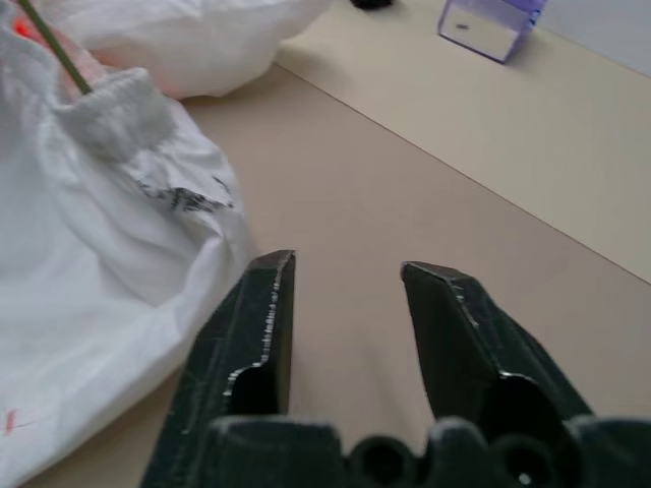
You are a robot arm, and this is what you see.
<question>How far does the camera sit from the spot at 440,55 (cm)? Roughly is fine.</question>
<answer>46</answer>
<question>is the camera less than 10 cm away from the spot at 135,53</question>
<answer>No.</answer>
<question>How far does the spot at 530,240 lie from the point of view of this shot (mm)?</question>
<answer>300</answer>
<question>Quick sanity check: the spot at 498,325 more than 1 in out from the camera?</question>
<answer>Yes.</answer>
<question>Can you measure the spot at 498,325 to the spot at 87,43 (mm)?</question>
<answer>290</answer>
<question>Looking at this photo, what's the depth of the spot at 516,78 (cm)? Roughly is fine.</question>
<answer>46</answer>
